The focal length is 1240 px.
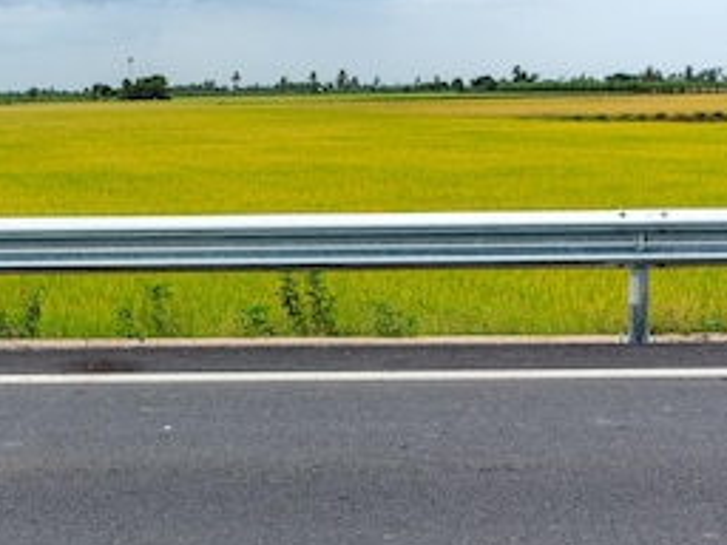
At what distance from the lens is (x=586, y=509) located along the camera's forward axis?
4.48 metres

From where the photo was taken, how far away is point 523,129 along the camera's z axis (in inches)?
2314

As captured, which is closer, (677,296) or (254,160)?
(677,296)

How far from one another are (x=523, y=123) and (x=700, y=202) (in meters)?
45.3

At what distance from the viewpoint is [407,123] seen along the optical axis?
6524cm

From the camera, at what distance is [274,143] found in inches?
1785

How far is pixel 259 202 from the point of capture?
2119 cm

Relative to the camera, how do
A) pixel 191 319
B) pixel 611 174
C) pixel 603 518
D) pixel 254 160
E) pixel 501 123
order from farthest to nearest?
pixel 501 123, pixel 254 160, pixel 611 174, pixel 191 319, pixel 603 518

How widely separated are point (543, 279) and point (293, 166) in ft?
70.2

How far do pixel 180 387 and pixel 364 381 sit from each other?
3.09ft

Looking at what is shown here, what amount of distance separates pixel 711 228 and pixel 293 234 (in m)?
2.41

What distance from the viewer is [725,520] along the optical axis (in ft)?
14.4

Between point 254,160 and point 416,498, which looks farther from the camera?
point 254,160

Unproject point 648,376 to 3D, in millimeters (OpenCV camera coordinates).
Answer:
(1454, 534, 6478)

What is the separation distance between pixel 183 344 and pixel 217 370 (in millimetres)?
731

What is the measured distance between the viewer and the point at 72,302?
9651mm

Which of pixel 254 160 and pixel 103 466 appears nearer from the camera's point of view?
pixel 103 466

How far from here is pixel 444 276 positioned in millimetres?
11543

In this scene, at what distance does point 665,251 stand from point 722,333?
0.67 metres

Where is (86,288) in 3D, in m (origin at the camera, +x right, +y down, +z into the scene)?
(-2.35, 0.13, 10.40)

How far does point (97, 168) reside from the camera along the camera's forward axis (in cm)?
3214

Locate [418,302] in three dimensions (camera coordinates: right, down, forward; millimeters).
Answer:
(430, 239, 9900)

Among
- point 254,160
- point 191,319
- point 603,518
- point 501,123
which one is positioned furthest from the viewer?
point 501,123
